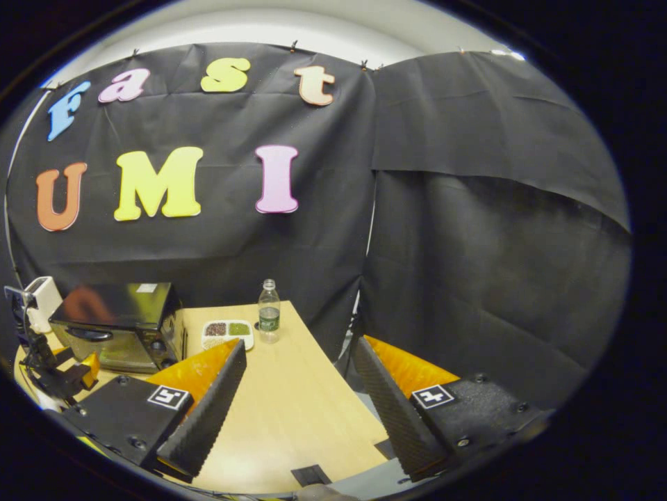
(1) Camera distance of the point at column 136, row 191 (mm)? Tell me briefly.
Solution: About 555 mm.
(2) Could you estimate how far the point at column 184, row 200 is from the camera (mm)? Tell me briefly.
Solution: About 654 mm.
(3) between the point at column 219, row 262 and the point at column 390, row 342 which is further from camera
Tell me briefly.
Solution: the point at column 390, row 342
